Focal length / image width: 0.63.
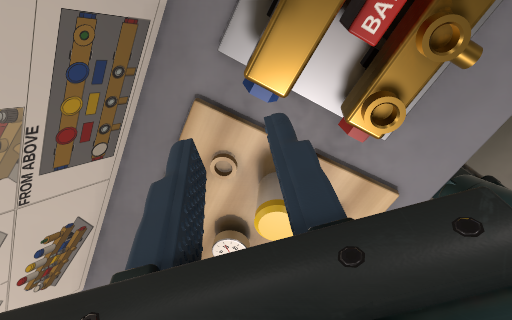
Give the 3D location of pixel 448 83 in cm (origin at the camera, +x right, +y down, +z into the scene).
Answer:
(16.1, -6.4, 27.5)

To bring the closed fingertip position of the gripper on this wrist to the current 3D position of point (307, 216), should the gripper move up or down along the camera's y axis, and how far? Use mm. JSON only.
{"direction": "down", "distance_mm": 22}

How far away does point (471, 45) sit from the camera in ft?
0.736

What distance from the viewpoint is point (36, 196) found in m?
0.278

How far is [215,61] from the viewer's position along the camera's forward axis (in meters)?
0.282

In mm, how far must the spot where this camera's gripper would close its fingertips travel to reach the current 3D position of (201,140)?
166

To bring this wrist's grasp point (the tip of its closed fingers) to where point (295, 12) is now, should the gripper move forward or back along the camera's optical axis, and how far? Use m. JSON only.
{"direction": "forward", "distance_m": 0.041}

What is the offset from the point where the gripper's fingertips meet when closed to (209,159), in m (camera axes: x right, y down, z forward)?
(-0.035, 0.006, 0.170)

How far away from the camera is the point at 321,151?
0.318 m

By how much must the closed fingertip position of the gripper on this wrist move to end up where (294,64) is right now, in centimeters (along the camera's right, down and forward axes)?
(3.5, -5.4, 5.7)

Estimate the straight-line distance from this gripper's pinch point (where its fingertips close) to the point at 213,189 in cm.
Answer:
19.5

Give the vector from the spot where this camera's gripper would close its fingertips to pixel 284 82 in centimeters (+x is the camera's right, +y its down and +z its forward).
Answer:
(2.9, -4.4, 6.3)

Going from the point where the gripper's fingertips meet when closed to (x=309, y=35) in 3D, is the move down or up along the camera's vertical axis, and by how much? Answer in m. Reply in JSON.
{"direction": "up", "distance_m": 0.069}

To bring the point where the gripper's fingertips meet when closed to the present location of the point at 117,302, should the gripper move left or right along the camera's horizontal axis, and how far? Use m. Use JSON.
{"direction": "left", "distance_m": 0.017}

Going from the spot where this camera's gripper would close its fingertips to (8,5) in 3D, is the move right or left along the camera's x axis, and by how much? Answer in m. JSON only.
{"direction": "left", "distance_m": 0.123}

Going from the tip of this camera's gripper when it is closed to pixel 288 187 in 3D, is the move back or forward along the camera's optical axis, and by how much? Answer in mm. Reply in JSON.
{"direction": "back", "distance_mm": 52}

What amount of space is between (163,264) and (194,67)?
0.228 m

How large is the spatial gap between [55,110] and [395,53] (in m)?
0.244

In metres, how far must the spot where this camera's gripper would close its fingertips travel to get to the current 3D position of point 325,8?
0.103

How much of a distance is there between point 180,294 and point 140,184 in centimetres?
31.5
